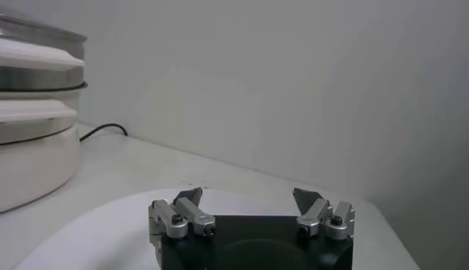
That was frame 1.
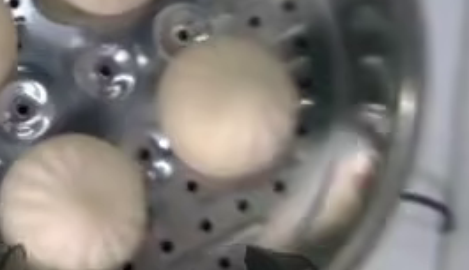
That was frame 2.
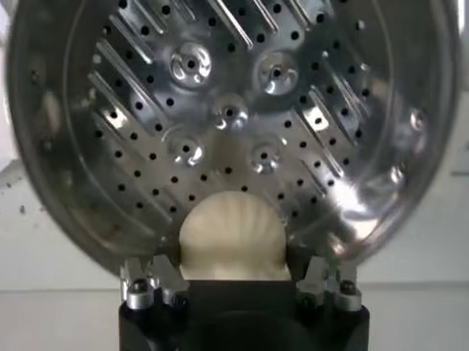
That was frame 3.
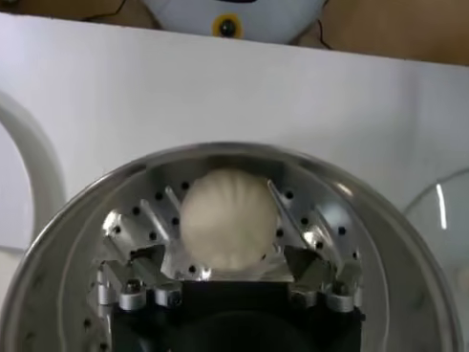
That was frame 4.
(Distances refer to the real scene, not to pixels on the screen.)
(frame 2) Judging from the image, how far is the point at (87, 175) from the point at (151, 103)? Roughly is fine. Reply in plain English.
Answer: The direct distance between the point at (87, 175) and the point at (151, 103) works out to 74 mm.
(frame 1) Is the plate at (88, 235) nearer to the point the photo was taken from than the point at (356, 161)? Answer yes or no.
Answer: yes
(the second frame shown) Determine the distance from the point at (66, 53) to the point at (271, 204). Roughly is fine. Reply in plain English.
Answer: The vector from the point at (66, 53) to the point at (271, 204) has a length of 144 mm.
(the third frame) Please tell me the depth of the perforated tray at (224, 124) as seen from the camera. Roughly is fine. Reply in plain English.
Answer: In camera coordinates, the perforated tray at (224, 124) has a depth of 269 mm.
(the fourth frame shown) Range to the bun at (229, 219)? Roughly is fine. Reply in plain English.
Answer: The depth of the bun at (229, 219) is 214 mm.
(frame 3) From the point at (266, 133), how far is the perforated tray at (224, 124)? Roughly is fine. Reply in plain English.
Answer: The segment joining the point at (266, 133) and the perforated tray at (224, 124) has a length of 36 mm.
